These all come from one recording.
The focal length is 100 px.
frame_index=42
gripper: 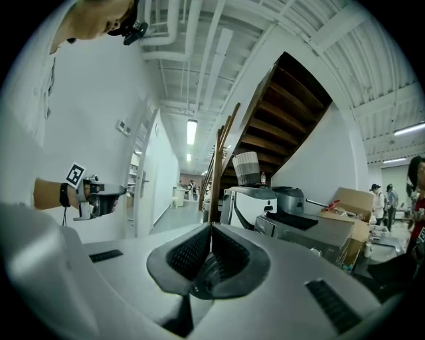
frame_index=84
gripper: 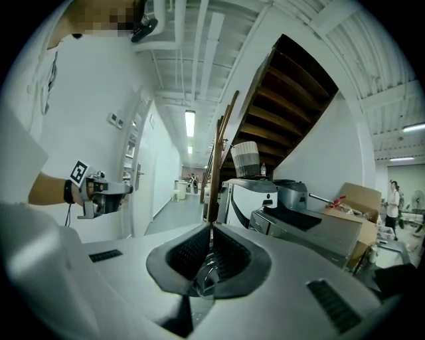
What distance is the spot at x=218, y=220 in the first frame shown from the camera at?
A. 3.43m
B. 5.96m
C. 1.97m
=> C.
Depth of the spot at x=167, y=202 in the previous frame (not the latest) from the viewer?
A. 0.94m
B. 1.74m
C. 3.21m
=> C.
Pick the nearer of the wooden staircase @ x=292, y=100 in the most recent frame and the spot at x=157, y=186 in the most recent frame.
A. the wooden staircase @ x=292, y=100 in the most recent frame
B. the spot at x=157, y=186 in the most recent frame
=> A.
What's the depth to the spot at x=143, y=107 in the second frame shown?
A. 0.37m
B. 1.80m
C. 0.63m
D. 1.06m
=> D.
